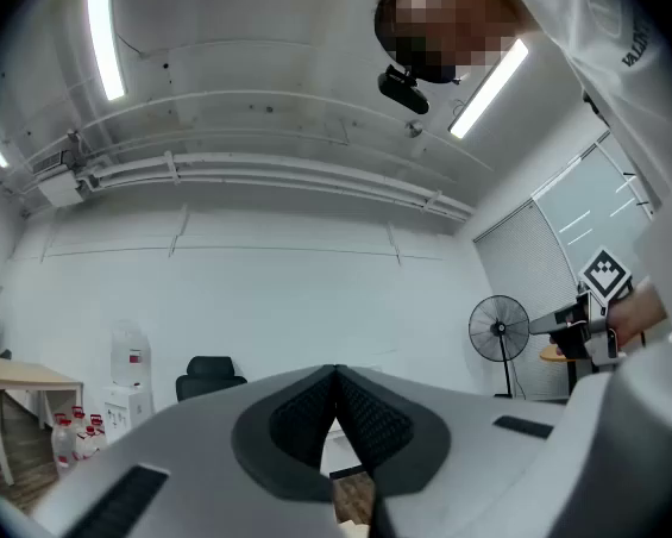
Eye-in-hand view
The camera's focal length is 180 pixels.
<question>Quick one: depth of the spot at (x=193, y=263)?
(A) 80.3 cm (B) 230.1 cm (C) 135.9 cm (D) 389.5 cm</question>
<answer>(C) 135.9 cm</answer>
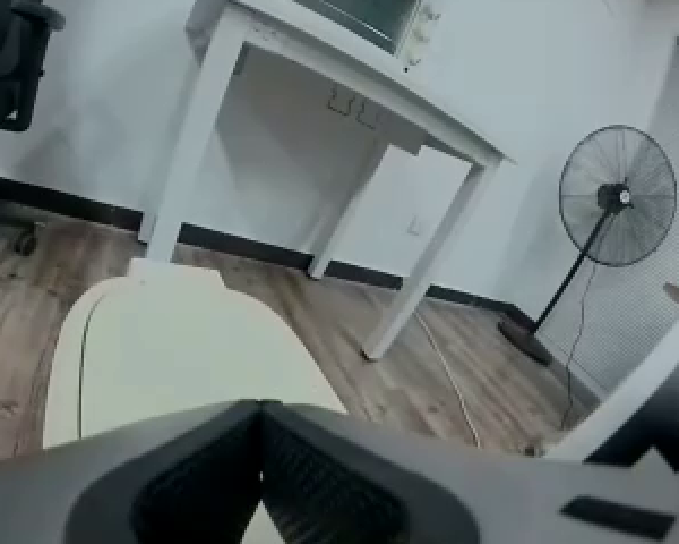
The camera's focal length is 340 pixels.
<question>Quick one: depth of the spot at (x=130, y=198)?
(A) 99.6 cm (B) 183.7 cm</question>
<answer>(A) 99.6 cm</answer>
